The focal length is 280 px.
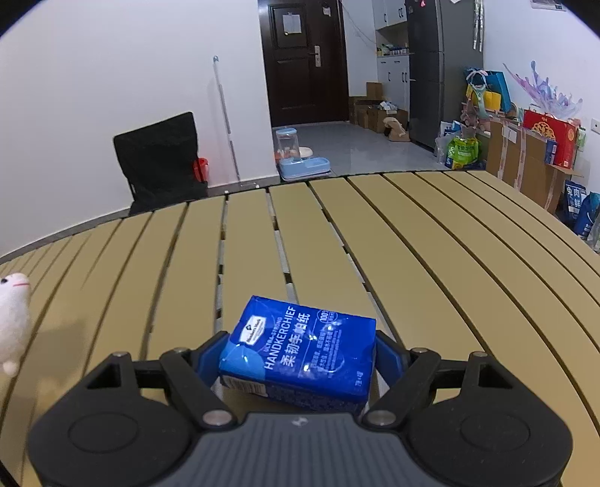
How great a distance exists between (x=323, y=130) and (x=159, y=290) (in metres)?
3.382

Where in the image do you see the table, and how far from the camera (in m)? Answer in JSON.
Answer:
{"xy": [431, 243], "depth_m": 0.252}

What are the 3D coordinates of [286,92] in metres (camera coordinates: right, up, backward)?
(-0.194, 2.326, -3.092)

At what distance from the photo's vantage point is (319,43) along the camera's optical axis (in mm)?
2715

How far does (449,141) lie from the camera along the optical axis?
179.4cm

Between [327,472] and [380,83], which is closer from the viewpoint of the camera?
[327,472]

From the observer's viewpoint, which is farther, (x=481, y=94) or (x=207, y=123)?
(x=481, y=94)

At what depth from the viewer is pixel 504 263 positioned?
219 millimetres

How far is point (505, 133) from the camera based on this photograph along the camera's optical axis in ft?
3.920

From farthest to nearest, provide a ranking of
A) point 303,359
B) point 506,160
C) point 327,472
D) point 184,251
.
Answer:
point 506,160 > point 184,251 > point 303,359 > point 327,472

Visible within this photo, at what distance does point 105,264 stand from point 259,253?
0.198 m

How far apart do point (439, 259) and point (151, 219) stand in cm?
36.8

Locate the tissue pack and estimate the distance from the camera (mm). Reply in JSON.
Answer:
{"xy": [300, 348], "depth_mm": 117}

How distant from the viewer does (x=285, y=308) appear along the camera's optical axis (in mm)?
135

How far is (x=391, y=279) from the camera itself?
217mm

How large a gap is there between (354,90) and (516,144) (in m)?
2.747

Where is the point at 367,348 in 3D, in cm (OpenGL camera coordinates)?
(2.9, -3.4, -11.7)

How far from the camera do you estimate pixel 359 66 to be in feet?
9.738

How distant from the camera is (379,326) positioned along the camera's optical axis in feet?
0.598
